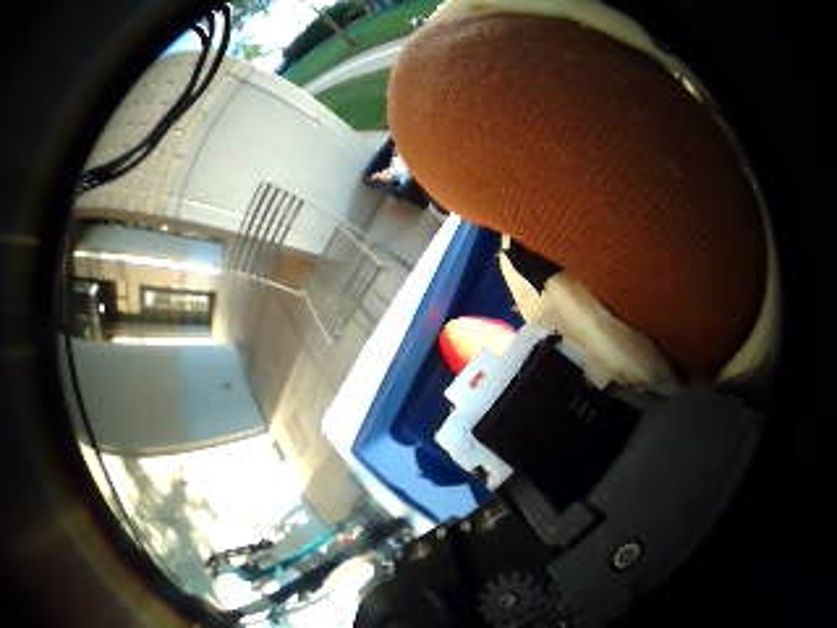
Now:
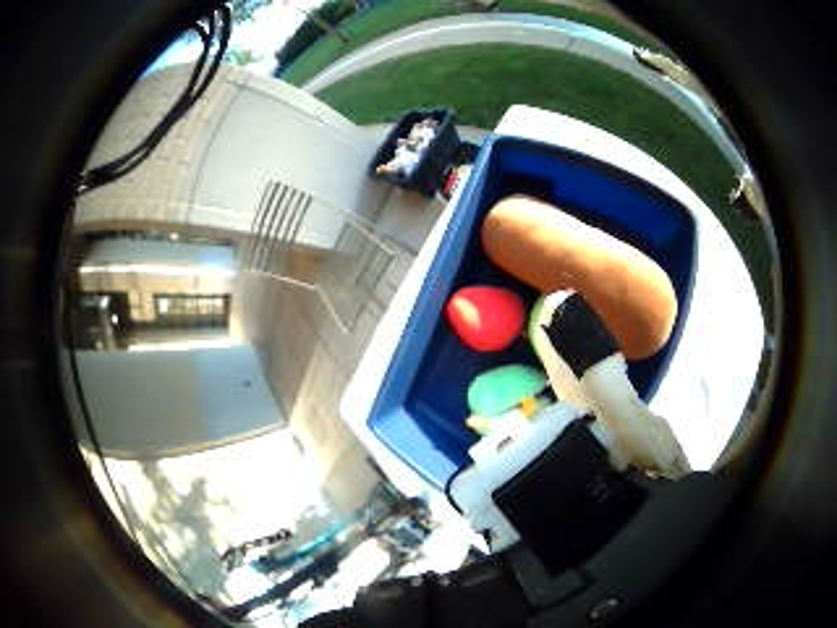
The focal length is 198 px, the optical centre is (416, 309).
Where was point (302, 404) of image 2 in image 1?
[283, 410]
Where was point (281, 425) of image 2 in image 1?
[261, 430]
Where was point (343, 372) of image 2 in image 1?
[327, 382]
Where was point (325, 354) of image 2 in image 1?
[309, 362]
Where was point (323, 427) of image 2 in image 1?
[303, 435]
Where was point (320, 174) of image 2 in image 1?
[313, 176]
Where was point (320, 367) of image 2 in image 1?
[303, 375]
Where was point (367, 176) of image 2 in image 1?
[360, 182]
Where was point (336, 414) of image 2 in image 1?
[317, 423]
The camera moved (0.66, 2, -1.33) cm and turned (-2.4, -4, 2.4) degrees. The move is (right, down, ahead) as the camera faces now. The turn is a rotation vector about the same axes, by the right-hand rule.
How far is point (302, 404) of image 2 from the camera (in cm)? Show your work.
Match in image 1: (283, 410)
Lens distortion: too large to triangulate
Estimated depth ≈ 214.5 cm
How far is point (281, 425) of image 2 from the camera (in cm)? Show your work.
Match in image 1: (261, 430)
Lens distortion: too large to triangulate
Estimated depth ≈ 248.6 cm
